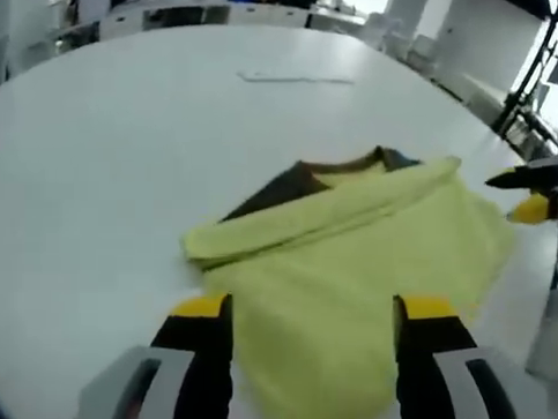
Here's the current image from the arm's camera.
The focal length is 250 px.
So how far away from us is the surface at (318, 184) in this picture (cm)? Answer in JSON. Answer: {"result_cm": 23.9}
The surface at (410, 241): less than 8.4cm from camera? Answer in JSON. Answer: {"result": false}
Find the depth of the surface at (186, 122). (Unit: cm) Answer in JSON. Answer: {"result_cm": 28.4}
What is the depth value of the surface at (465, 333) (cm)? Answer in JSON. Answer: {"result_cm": 6.3}
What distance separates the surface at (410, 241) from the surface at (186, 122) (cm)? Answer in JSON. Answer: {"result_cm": 29.1}
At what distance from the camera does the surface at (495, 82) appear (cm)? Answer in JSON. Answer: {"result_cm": 270.7}
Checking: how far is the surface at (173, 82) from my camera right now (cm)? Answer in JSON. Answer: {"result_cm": 35.6}
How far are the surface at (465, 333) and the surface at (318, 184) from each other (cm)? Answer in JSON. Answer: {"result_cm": 19.2}
